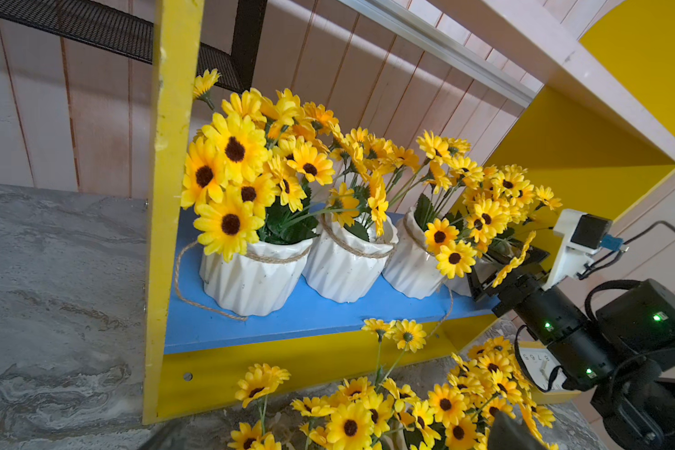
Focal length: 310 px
[request] Give me the side offset to the blue board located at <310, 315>, measured from the fingertips. Measure in cm. Round it.
[reply] 3 to the left
[request] How far in the gripper's pointing direction does the blue board lie beyond the fingertips? Measure in cm. Round it. Number only.
[reply] 19
[request] Quick one: fingertip distance to the sunflower pot located at <341, 272>? Measure in cm. Round it. Number only.
[reply] 21
